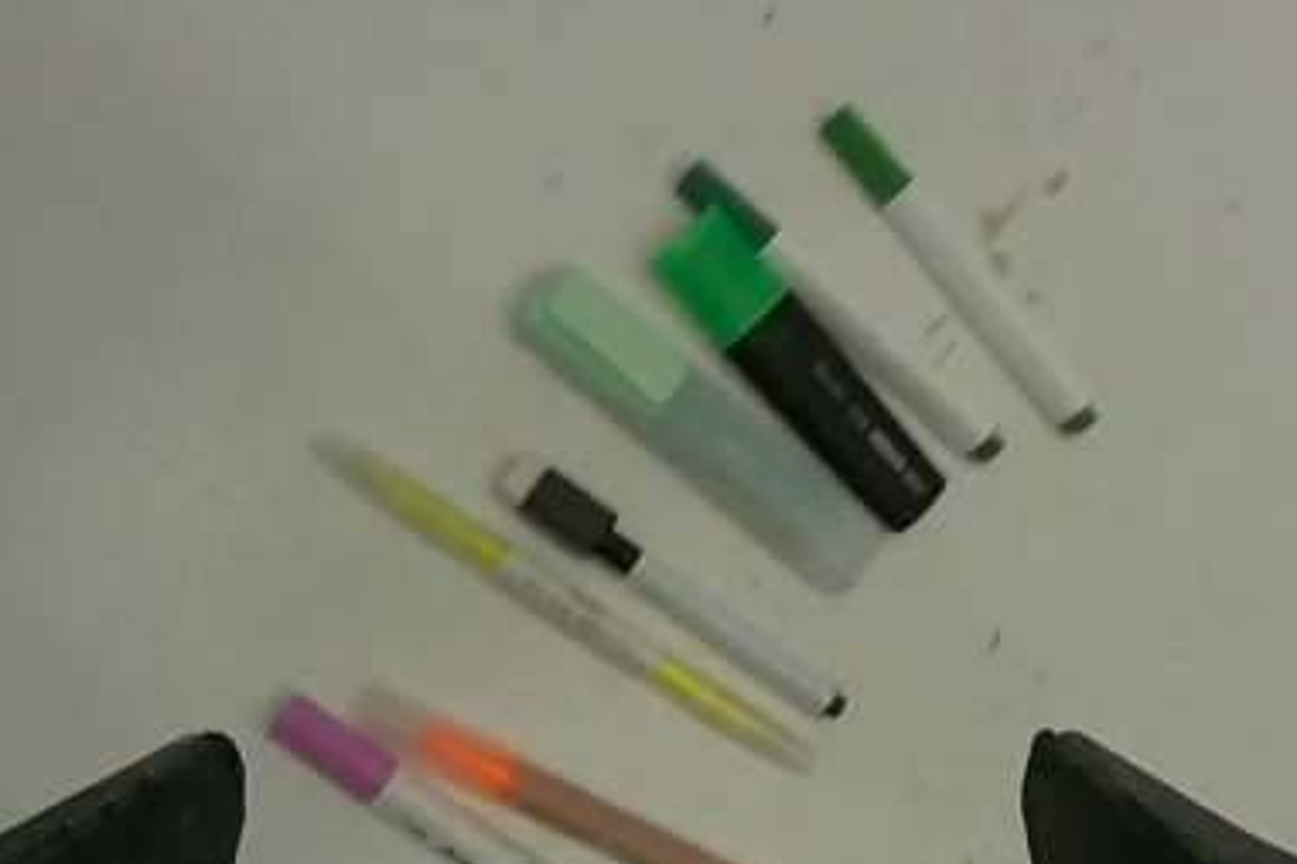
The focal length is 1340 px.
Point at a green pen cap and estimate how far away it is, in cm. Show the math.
Position in the image: (848, 131)
Edge pixels: (834, 116), (895, 194)
Span in the image = sqrt((895 - 834)**2 + (194 - 116)**2) = 99 px
Real span ~ 2.9 cm
Distance = focal length * real span / span in the image = 1340 * 2.9 / 99 = 39.3 cm
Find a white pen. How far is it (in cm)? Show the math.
Position in the image: (544, 496)
Edge pixels: (507, 468), (842, 710)
Span in the image = sqrt((842 - 507)**2 + (710 - 468)**2) = 413 px
Real span ~ 11.2 cm
Distance = focal length * real span / span in the image = 1340 * 11.2 / 413 = 36.3 cm
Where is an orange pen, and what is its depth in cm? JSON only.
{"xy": [445, 746], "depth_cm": 33.2}
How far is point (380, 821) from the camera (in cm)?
32.7
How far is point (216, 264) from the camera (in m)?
0.33
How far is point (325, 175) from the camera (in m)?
0.35
